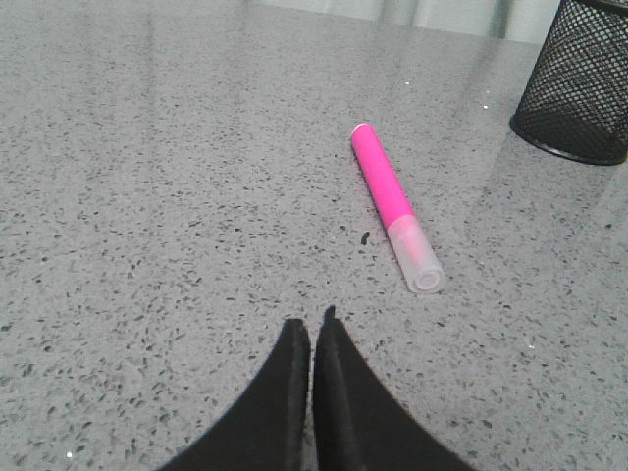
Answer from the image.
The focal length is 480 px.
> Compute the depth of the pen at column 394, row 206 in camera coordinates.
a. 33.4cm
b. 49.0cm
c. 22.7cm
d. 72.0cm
c
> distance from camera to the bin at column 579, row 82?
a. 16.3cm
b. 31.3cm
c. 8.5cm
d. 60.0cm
b
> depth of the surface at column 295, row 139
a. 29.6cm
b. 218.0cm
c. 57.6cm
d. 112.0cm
a
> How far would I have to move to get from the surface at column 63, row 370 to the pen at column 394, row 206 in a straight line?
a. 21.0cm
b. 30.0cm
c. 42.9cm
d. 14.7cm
d
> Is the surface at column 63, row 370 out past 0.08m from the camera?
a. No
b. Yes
b
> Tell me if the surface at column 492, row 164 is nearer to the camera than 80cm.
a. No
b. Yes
b
